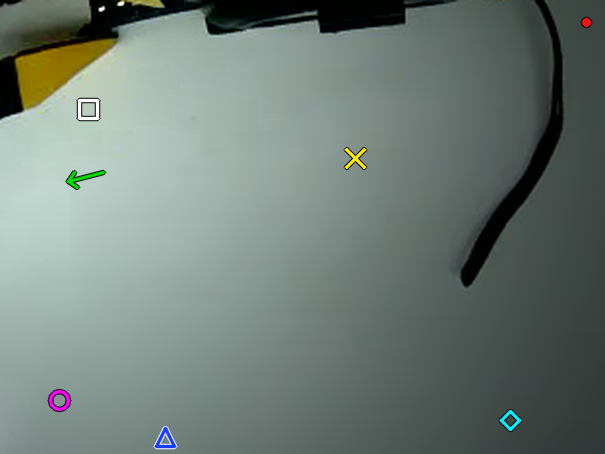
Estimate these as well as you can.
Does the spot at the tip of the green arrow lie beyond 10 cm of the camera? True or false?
True.
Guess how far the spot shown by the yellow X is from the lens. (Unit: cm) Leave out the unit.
17.6
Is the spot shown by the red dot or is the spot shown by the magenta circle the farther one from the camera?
spot shown by the magenta circle
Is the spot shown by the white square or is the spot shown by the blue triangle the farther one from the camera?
spot shown by the blue triangle
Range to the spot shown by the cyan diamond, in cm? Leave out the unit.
27.0
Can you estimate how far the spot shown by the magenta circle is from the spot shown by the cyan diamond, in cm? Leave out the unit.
36.8
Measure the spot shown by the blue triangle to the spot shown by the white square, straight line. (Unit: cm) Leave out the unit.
25.5
